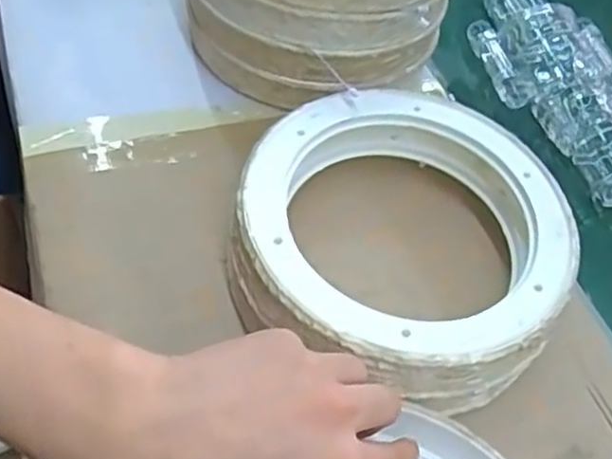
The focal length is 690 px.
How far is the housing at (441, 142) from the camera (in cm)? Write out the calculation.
Edge pixels: (244, 170), (565, 307)
Real size ≈ 22.1 cm
Size in the image = √((565 − 244)² + (307 − 170)²) = 349 px
Distance = focal length × real size / size in the image = 690 × 22.1 / 349 = 43.7 cm
